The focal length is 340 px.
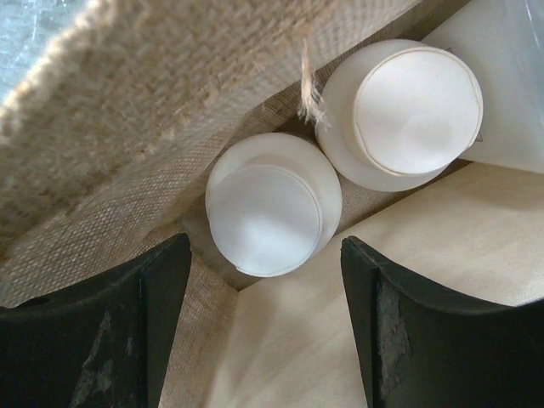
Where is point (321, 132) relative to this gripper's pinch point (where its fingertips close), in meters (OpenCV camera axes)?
(0.024, -0.050, 0.011)

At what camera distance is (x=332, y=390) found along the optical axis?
0.498ft

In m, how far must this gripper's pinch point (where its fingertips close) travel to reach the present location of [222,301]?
0.15

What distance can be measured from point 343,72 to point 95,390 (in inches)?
5.74

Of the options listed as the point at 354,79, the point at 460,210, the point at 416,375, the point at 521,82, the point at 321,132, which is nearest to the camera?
the point at 416,375

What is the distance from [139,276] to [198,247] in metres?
0.21

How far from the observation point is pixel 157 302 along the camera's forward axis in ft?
0.37

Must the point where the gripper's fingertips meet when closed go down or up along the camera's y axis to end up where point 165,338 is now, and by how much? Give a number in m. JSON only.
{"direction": "down", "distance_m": 0.033}

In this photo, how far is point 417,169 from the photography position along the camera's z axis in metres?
0.12

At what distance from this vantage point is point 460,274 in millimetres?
155

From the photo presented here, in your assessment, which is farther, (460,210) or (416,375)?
(460,210)

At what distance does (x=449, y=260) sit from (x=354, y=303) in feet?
0.24

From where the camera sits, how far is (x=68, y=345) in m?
0.07

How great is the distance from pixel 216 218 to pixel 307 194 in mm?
37

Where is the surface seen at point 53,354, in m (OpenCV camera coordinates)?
(-0.042, 0.029, 0.062)

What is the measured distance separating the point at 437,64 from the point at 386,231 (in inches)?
5.36

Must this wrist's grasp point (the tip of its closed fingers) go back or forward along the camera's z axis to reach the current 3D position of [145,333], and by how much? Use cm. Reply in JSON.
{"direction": "back", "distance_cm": 4.6}

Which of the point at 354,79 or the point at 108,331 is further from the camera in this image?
the point at 354,79

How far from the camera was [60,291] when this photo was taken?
86 mm

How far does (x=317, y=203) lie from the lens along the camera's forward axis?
13.0 cm

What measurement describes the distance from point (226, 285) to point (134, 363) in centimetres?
19.7

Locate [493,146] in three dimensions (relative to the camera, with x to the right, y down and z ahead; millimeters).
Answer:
(93, -24, 143)

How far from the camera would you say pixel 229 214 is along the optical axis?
0.434 feet

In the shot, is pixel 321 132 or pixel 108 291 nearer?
pixel 108 291

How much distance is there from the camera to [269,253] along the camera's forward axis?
13.4 cm

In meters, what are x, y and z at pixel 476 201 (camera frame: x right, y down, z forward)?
(0.118, 0.000, 0.197)

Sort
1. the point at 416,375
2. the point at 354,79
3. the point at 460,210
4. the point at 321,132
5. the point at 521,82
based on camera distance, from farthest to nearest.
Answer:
the point at 460,210 → the point at 321,132 → the point at 354,79 → the point at 521,82 → the point at 416,375
